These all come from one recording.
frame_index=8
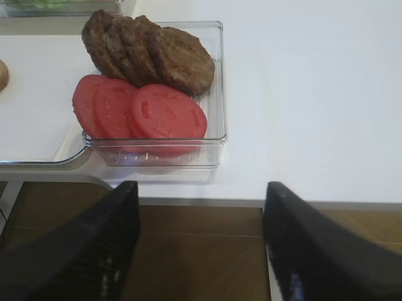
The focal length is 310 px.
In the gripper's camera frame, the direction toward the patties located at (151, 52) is up.
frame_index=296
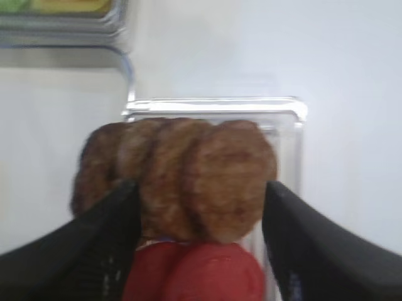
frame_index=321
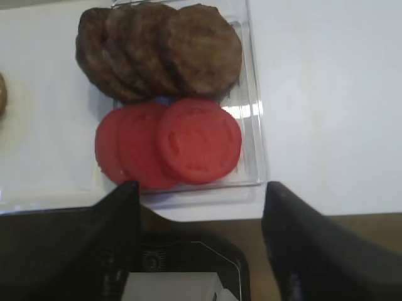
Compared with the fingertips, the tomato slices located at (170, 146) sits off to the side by 2.7 centimeters left.
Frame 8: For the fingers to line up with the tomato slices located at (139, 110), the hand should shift 6.0 centimeters left.
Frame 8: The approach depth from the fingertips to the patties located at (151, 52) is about 24.3 centimeters.
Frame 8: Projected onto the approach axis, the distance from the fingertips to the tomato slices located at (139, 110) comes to 18.7 centimeters.
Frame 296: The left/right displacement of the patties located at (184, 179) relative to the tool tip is 1.1 centimeters left.
